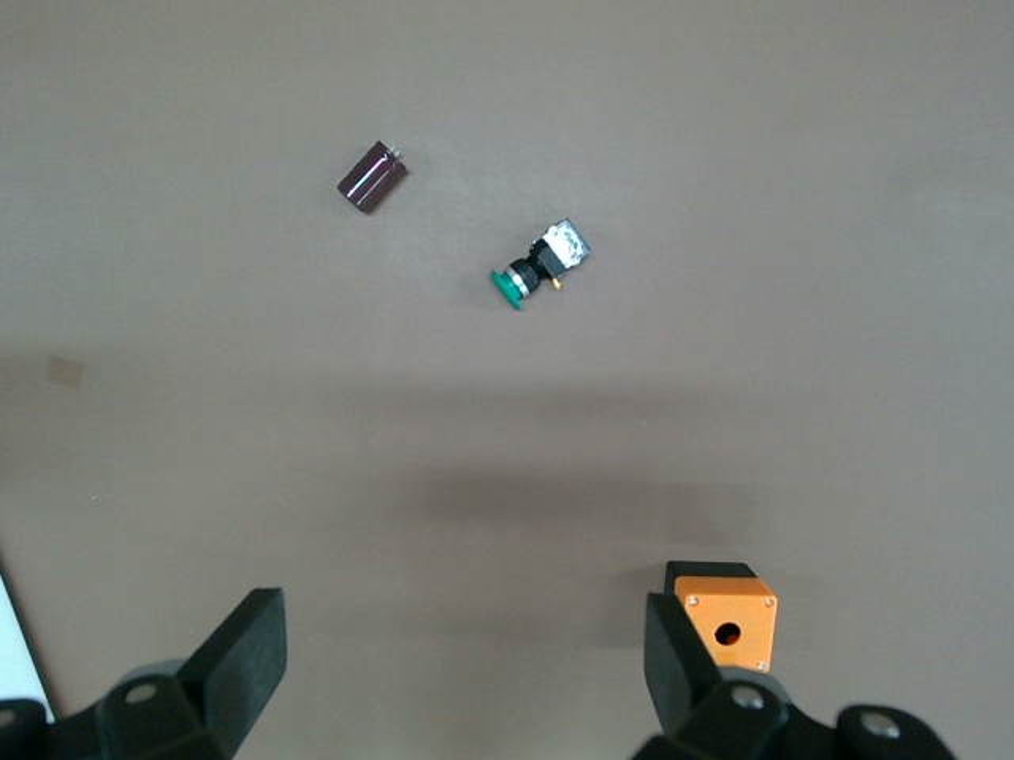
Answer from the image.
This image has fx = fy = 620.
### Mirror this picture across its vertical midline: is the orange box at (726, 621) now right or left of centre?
Left.

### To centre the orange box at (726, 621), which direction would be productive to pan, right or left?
Right.

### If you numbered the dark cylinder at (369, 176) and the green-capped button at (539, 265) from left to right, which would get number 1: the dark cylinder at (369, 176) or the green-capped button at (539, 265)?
The dark cylinder.

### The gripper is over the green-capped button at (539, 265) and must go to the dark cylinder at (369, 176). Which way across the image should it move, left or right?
Left.

